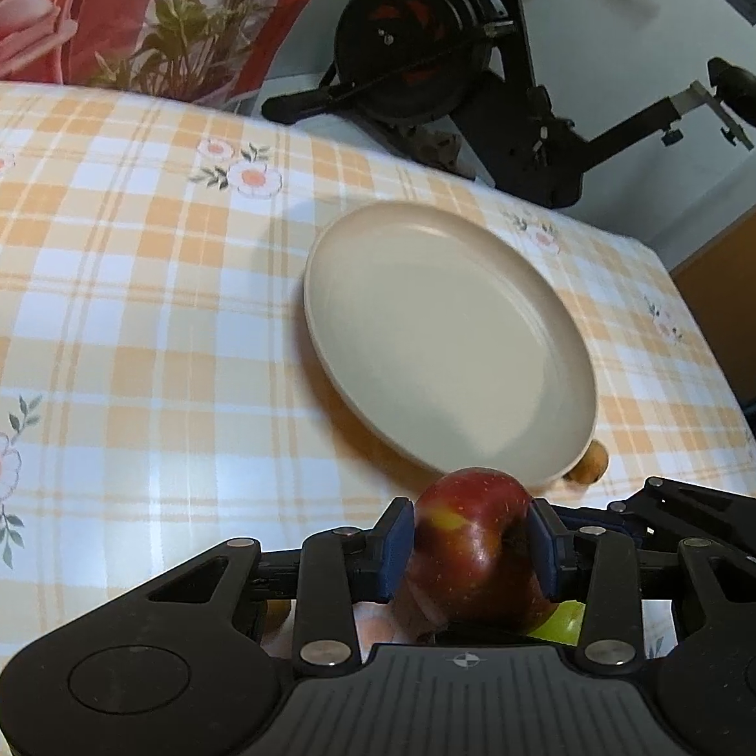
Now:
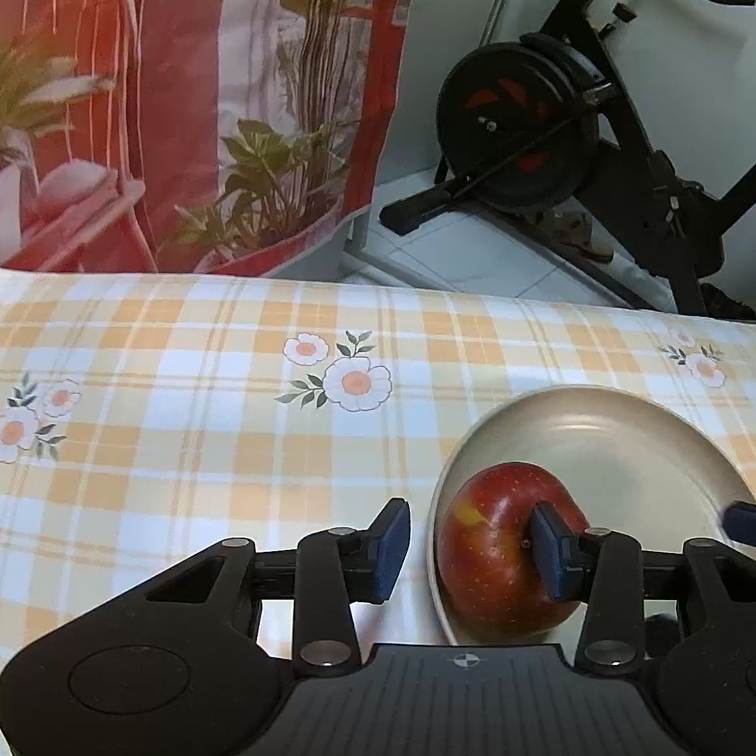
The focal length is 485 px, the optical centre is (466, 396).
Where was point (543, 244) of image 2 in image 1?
[409, 156]
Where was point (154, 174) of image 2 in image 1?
[87, 19]
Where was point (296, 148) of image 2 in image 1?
[213, 21]
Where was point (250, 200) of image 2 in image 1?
[159, 61]
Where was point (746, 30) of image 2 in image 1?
[659, 5]
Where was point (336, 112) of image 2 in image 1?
out of view
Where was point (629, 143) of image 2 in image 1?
[514, 76]
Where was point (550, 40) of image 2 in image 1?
out of view
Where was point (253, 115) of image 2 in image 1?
out of view
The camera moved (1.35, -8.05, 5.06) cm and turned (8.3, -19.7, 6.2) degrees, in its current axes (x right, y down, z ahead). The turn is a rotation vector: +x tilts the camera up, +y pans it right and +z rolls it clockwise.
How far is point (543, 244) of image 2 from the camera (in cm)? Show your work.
In image 1: (409, 156)
Lens distortion: too large to triangulate
Depth ≈ 131.1 cm
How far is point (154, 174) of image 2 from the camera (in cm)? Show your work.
In image 1: (87, 19)
Lens distortion: too large to triangulate
Depth ≈ 42.4 cm
